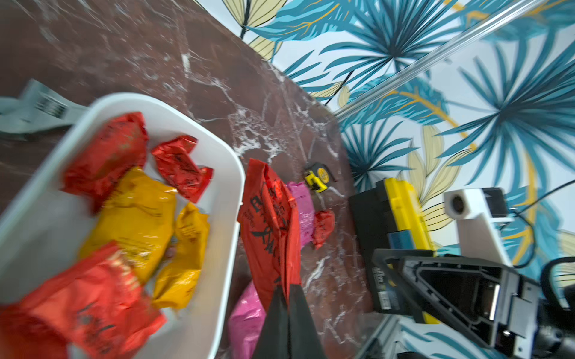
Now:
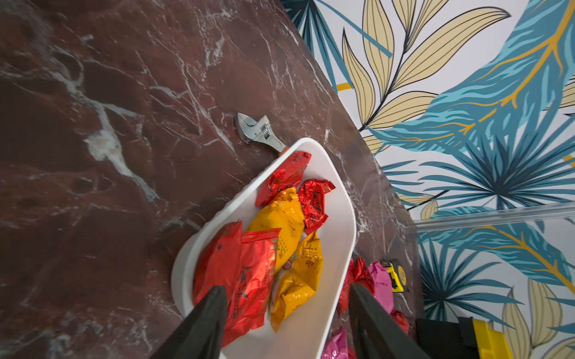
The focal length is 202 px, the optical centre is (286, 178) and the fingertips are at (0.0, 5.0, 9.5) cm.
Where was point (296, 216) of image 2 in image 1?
[157, 198]
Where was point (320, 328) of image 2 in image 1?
[219, 297]
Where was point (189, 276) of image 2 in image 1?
out of view
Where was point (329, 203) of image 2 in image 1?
[207, 156]
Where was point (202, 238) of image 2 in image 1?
out of view
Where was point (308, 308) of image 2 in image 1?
[207, 281]
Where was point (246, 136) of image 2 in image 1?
[7, 131]
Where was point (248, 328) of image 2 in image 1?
[146, 336]
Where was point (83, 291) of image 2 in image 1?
out of view
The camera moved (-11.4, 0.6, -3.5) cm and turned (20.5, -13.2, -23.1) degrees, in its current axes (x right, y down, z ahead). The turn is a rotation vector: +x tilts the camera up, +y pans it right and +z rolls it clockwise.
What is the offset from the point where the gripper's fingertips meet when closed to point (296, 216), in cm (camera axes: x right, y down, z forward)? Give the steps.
In image 1: (157, 198)
Lens distortion: small
Corrected for the turn = (157, 198) rotated by (-20.5, 13.2, 23.1) degrees = (198, 225)
Disparity in x = 198 - 296 = -98 px
Pixels from centre = 198 - 286 = -88 px
Depth = (focal length * move right - pixels from centre * move ahead) / disparity = (202 * (-11.4) - (-88) * (-3.5)) / (-98) = (-2302.8 - 308) / (-98) = -2610.8 / (-98) = 26.6 cm
Right of the camera ≈ 1.3 cm
Down from the camera ≈ 4.7 cm
From the fingertips = (right, down, depth) - fingertips = (1.3, 4.7, 26.6) - (0.0, 5.0, 9.5) = (1.3, -0.3, 17.1) cm
Is that point where the fingertips would close? no
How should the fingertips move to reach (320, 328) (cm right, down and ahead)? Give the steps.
In image 1: (219, 297)
Lens distortion: small
Corrected for the turn = (219, 297) rotated by (-20.5, 13.2, 23.1) degrees = (190, 366)
Disparity in x = 190 - 320 = -130 px
Pixels from centre = 190 - 286 = -96 px
Depth = (focal length * move right - pixels from centre * move ahead) / disparity = (202 * (-11.4) - (-96) * (-3.5)) / (-130) = (-2302.8 - 336) / (-130) = -2638.8 / (-130) = 20.3 cm
Right of the camera ≈ 3.4 cm
Down from the camera ≈ 14.2 cm
From the fingertips = (right, down, depth) - fingertips = (3.4, 14.2, 20.3) - (0.0, 5.0, 9.5) = (3.4, 9.2, 10.8) cm
Is that point where the fingertips would close? no
